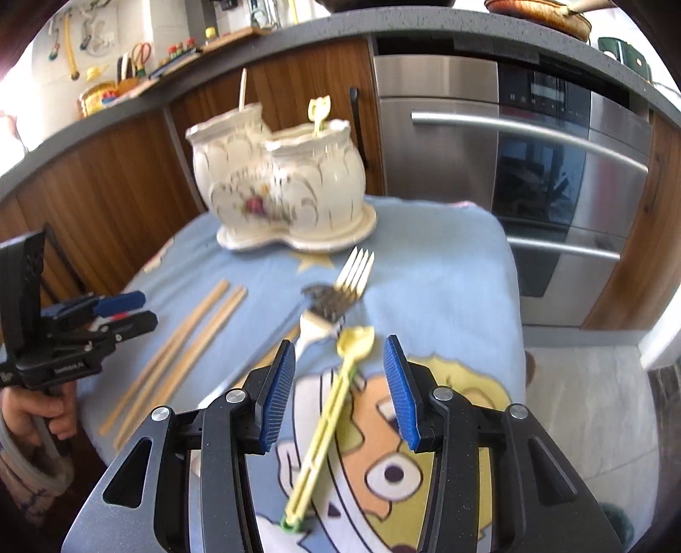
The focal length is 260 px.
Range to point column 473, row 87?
0.286 meters
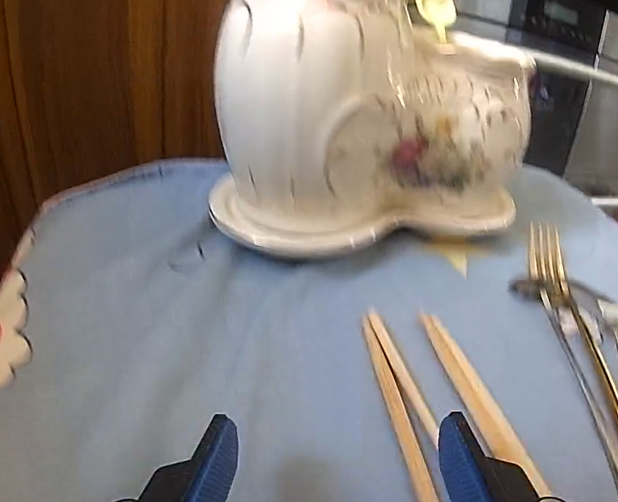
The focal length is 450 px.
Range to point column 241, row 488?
0.125 meters
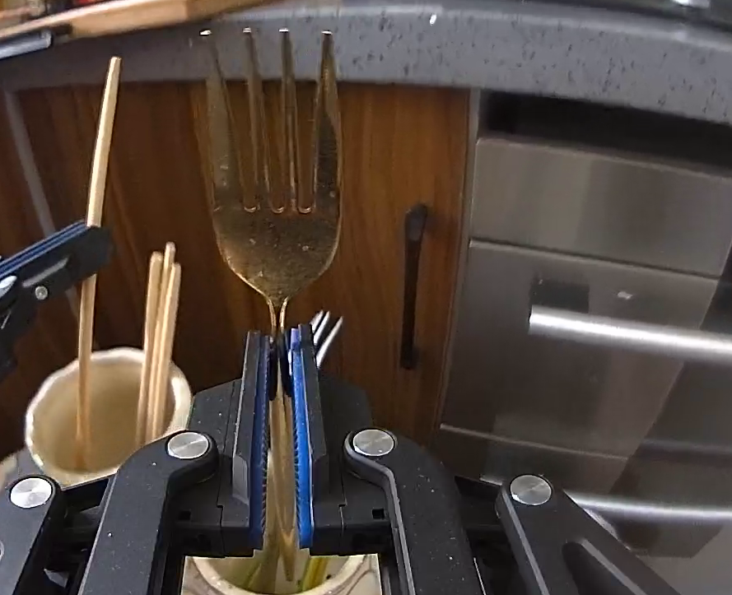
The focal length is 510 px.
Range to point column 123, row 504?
0.065 meters
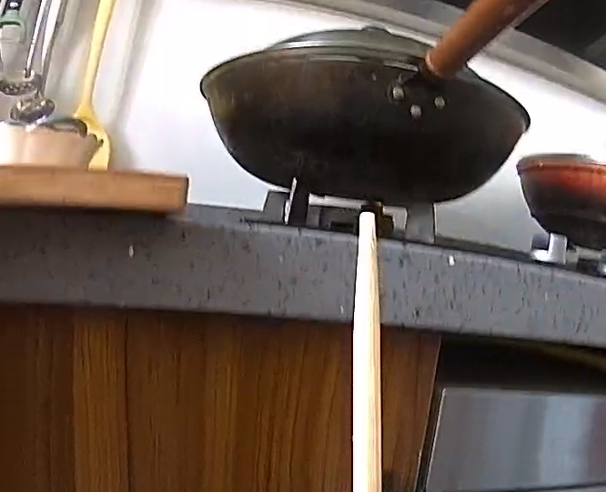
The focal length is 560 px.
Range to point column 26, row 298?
0.249 meters
